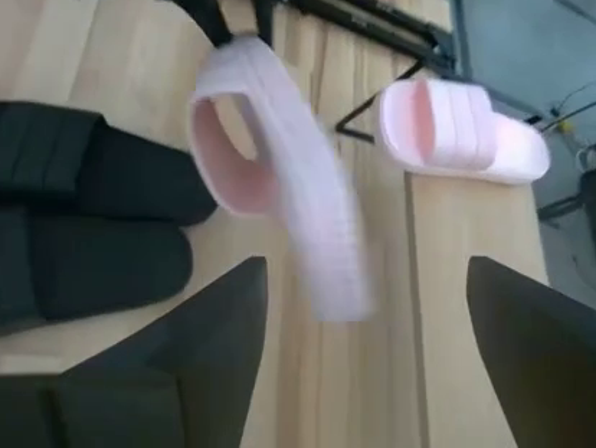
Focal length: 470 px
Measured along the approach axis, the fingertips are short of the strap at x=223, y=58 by 21.0 centimetres.
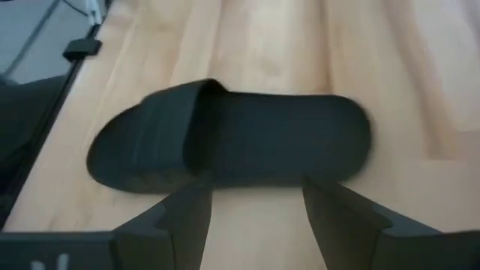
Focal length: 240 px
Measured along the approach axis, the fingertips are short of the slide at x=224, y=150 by 9.1 centimetres.
